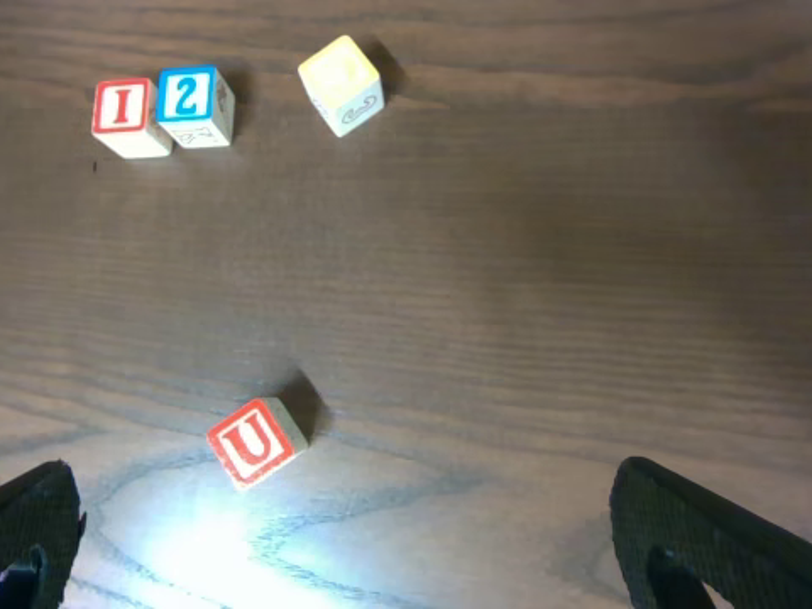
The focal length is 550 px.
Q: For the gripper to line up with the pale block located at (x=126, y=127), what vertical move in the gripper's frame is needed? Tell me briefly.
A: Target offset 0.037 m up.
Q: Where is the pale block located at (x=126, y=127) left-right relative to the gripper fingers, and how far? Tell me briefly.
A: Roughly 0.107 m left.
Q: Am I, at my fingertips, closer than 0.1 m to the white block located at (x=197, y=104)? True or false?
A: False
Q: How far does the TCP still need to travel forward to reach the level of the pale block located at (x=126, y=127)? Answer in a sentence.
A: That'd be 0.214 m.
